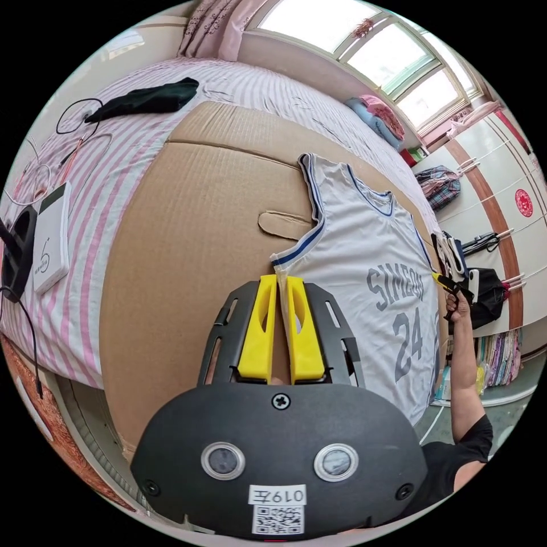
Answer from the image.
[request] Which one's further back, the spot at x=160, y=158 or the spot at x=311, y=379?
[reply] the spot at x=160, y=158
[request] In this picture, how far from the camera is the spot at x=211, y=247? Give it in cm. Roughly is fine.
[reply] around 17 cm
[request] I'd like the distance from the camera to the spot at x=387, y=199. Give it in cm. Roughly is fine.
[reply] around 40 cm
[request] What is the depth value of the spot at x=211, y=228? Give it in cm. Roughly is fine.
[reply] around 18 cm
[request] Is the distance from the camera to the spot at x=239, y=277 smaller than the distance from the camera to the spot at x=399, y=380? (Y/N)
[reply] Y
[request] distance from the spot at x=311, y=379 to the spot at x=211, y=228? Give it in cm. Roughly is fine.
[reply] around 18 cm
